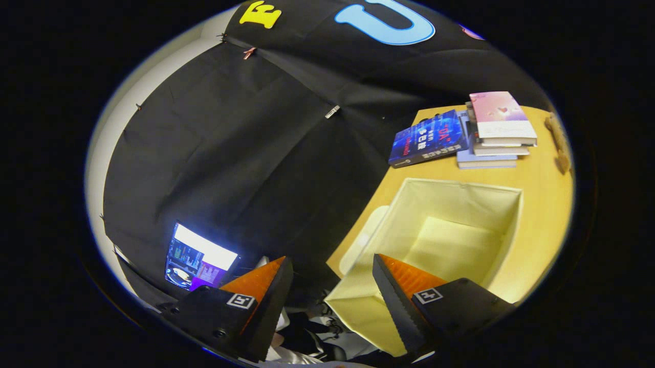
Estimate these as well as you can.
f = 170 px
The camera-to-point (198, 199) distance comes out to 65.4cm.
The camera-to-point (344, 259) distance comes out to 47.1cm.
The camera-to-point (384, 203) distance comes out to 50.1cm.
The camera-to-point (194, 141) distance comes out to 61.6cm.
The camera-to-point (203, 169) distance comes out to 65.6cm.
